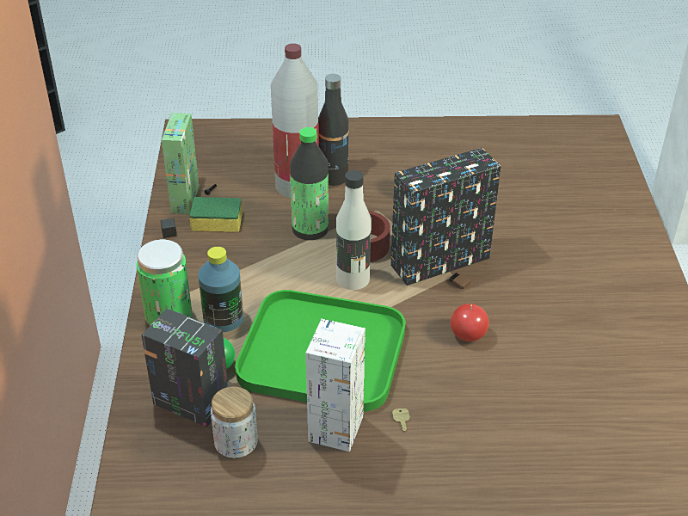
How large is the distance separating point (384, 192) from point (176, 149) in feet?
1.395

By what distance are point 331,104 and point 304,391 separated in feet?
1.991

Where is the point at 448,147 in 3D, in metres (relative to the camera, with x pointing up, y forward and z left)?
(0.233, 2.201, -0.220)

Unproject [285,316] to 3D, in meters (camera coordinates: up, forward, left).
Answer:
(-0.100, 1.809, 0.102)

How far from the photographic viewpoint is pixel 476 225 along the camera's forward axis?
6.096 ft

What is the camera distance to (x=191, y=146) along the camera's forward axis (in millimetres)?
1999

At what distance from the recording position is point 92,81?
147.52 inches

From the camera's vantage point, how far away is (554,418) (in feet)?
5.386

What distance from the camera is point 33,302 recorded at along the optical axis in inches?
83.35

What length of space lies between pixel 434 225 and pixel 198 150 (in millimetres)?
621

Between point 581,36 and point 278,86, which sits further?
point 581,36

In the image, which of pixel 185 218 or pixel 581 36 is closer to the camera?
pixel 185 218

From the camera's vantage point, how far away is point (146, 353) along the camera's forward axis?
158.2 cm

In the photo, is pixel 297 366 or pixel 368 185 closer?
pixel 297 366

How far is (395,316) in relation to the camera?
5.913ft

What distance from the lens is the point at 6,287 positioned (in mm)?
1934

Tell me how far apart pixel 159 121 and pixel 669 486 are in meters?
2.429

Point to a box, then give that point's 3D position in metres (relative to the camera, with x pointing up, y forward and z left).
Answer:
(444, 215), at (0.073, 1.803, -0.173)
